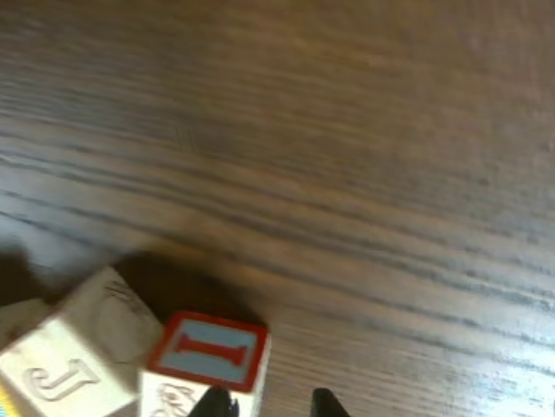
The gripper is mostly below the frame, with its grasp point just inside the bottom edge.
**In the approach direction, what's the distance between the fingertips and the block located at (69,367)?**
It's 3.1 cm.

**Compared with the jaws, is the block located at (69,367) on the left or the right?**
From what I can see, left.

